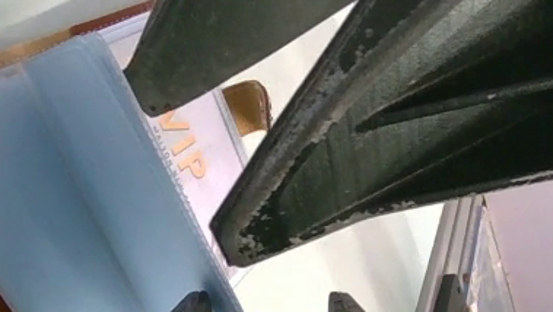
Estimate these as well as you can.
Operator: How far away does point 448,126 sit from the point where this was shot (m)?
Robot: That's 0.120 m.
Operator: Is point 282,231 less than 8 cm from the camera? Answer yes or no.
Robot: No.
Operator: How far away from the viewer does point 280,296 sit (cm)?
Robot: It's about 27.6 cm away.
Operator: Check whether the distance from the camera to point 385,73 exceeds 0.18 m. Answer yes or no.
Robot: No.
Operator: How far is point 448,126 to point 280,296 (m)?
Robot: Around 0.173 m, point to point.
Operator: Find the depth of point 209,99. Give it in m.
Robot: The depth is 0.220 m.
